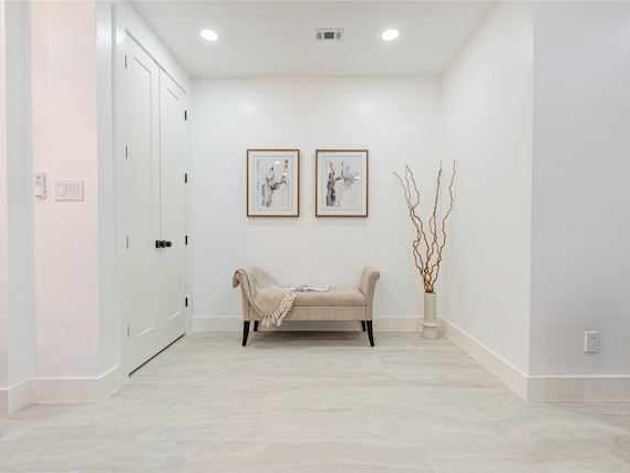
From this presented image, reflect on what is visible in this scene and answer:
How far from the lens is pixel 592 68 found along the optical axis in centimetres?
216

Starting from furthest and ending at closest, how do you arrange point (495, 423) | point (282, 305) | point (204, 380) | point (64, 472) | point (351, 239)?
point (351, 239)
point (282, 305)
point (204, 380)
point (495, 423)
point (64, 472)

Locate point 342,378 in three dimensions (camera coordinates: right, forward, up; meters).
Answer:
(0.19, 2.56, -1.00)

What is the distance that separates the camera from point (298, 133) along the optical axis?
384cm

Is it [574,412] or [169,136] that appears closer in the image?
[574,412]

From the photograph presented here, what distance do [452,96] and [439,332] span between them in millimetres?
2304

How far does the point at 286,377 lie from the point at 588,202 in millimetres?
2239

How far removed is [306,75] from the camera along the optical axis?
3.80m

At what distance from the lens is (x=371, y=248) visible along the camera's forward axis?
384 cm

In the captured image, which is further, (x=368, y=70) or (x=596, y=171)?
(x=368, y=70)

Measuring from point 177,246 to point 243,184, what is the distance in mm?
917

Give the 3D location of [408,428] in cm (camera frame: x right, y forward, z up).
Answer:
(48, 187, -99)

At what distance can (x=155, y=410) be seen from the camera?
2073mm

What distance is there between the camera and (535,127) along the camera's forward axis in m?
2.17

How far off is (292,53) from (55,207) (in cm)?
230

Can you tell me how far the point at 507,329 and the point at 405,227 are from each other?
1.59 metres

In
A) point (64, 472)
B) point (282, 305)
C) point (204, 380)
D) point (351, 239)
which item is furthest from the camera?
point (351, 239)

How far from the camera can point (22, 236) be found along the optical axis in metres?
2.13

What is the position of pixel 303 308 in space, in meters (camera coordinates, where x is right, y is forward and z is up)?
(-0.10, 3.28, -0.65)

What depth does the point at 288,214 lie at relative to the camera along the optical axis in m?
3.83

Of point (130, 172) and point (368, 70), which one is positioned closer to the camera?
point (130, 172)

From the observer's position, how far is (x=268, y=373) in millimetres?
2647

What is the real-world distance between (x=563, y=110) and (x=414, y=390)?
1949 mm
